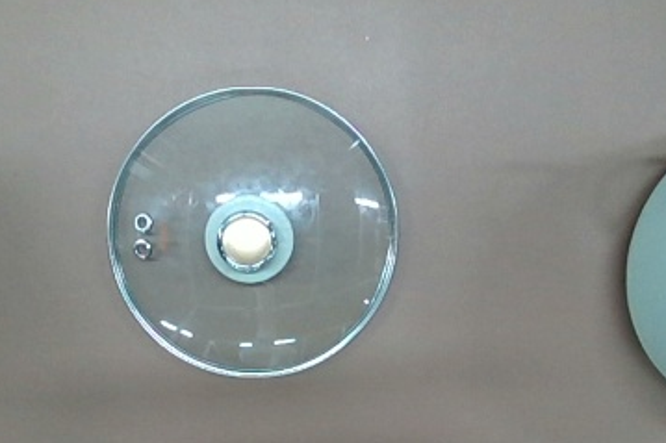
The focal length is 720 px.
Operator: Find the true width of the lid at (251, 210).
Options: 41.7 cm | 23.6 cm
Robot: 23.6 cm
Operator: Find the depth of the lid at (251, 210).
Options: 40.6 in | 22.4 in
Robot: 22.4 in
